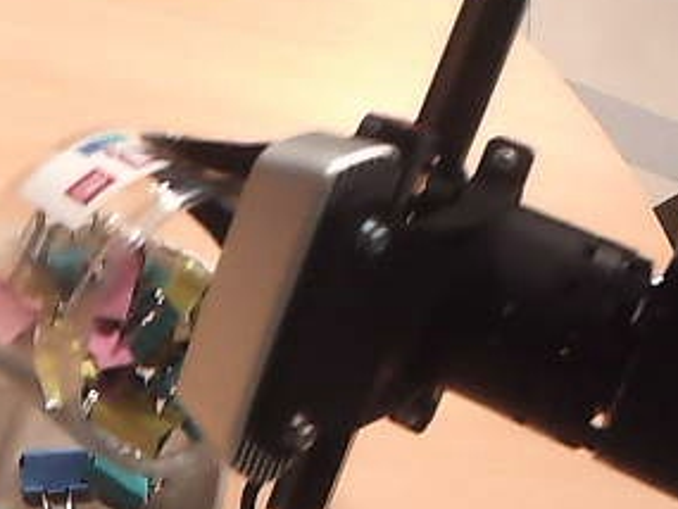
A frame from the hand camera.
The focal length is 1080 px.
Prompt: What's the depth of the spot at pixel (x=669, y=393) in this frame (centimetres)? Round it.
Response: 27

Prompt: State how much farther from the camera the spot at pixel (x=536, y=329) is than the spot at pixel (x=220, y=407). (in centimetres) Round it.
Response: 5

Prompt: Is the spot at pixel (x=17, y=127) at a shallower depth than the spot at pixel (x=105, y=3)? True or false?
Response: true

